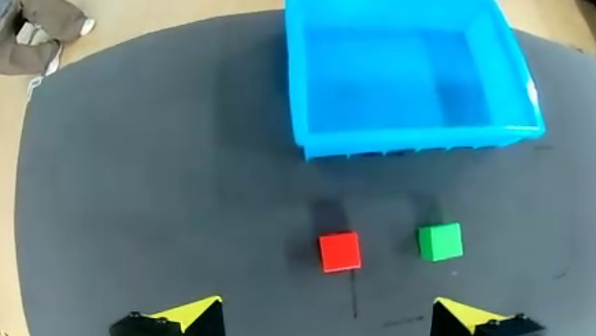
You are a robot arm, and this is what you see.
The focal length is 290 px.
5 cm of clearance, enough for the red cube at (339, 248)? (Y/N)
Y
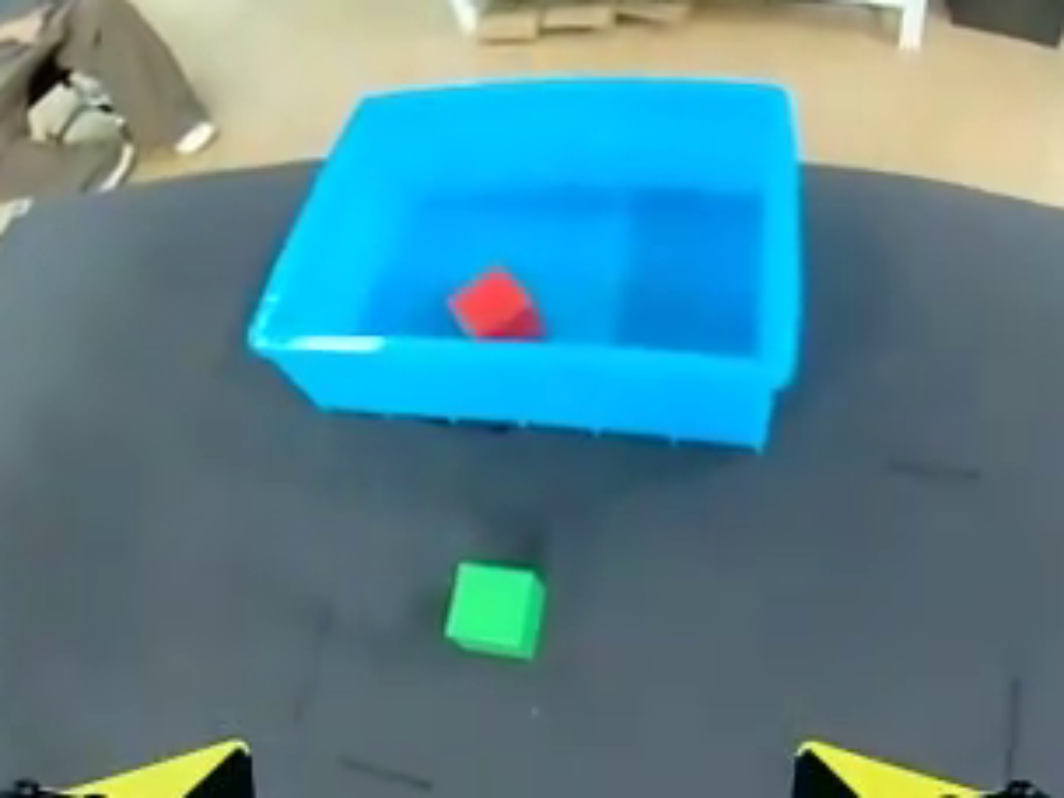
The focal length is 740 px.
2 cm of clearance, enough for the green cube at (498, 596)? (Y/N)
N
